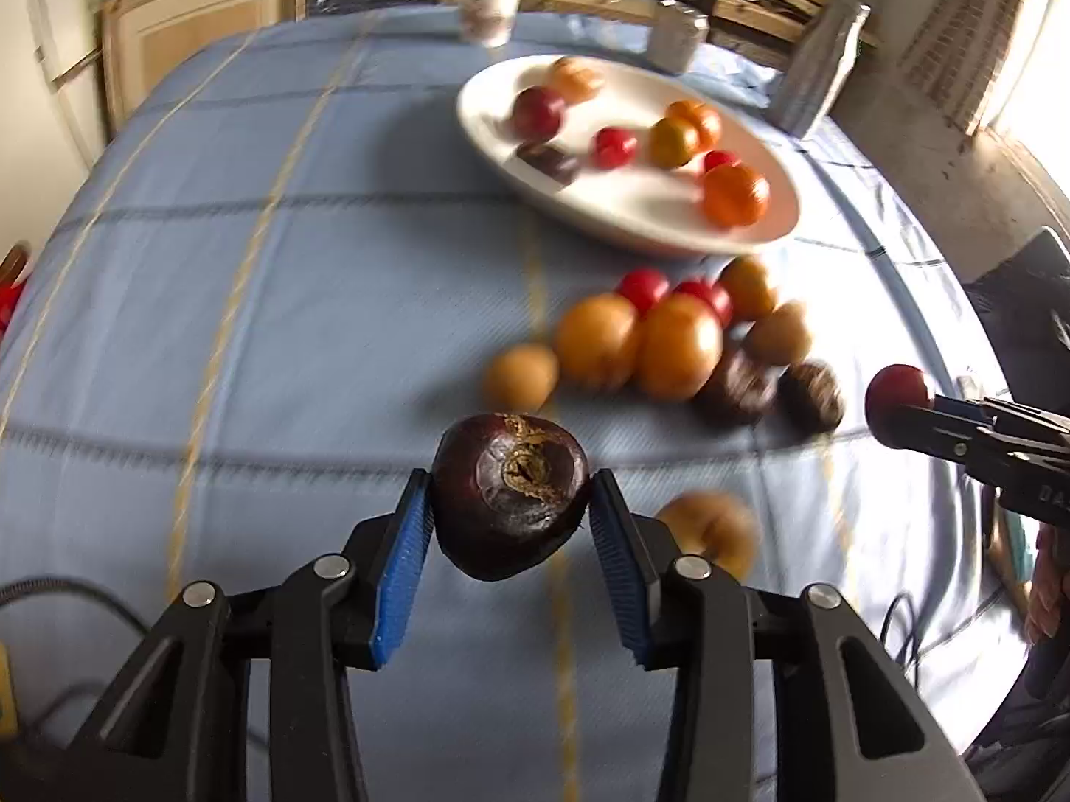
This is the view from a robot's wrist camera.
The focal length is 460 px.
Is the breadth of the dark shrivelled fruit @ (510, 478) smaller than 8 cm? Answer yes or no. yes
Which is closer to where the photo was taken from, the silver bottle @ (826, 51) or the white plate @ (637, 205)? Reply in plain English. the white plate
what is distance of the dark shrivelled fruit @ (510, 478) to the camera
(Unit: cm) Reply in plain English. 11.1 cm from the camera.
